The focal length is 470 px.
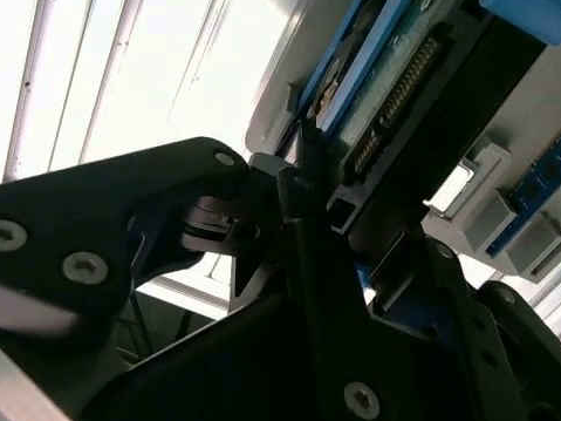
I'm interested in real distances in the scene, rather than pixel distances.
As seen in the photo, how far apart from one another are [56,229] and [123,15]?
20.5 centimetres

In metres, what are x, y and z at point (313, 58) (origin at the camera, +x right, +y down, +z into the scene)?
(0.017, -0.080, 0.241)

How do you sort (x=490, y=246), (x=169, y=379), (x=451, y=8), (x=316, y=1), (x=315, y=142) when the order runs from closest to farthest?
(x=169, y=379) → (x=451, y=8) → (x=315, y=142) → (x=316, y=1) → (x=490, y=246)

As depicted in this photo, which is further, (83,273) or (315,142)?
(315,142)

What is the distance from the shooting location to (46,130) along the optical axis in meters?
0.284

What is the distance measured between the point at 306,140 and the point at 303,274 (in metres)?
0.074

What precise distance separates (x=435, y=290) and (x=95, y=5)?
227 millimetres

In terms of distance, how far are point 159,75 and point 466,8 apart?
199 millimetres

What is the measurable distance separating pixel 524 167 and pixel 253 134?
159mm

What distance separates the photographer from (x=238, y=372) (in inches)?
2.74

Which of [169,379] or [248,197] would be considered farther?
[248,197]

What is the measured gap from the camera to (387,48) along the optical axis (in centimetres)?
13.1

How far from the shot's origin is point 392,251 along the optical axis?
0.121m

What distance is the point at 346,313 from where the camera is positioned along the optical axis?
0.258 feet

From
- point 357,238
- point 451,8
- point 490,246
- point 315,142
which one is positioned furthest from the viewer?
point 490,246

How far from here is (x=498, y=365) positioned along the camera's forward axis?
83 millimetres

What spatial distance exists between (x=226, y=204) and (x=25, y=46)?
0.214 meters

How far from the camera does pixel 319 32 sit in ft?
0.767

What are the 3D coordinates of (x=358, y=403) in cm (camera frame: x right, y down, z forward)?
(1.1, 2.7, 6.4)

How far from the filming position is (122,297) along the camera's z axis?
0.228ft

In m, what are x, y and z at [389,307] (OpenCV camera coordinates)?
(0.028, 0.025, 0.118)

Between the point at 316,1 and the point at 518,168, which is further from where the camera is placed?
the point at 518,168

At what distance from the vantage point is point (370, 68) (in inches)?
5.40
